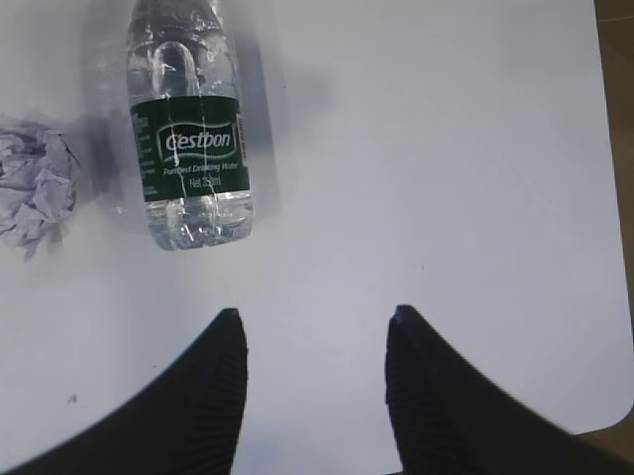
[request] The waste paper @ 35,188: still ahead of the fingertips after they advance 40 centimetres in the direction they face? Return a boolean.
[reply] False
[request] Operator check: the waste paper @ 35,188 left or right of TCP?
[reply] Left
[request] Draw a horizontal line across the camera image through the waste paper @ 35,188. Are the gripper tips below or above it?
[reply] Below
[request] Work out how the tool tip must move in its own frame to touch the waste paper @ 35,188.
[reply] 14.8 centimetres left; 2.1 centimetres down; 15.3 centimetres forward
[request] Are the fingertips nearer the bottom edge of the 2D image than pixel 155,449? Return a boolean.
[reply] False
